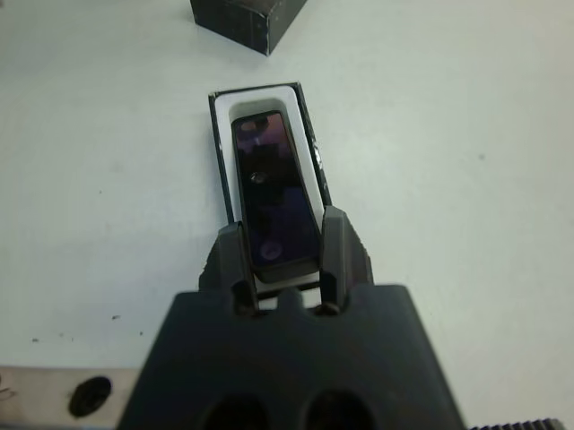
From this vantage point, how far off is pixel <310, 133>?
Approximately 13.4 cm.
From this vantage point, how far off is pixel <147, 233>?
Approximately 13.6 cm.
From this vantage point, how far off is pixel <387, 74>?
Approximately 17.5 cm.
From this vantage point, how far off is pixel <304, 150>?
Approximately 13.1 cm.
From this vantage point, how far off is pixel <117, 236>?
Approximately 13.5 cm.
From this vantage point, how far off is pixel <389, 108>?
Approximately 16.8 cm.
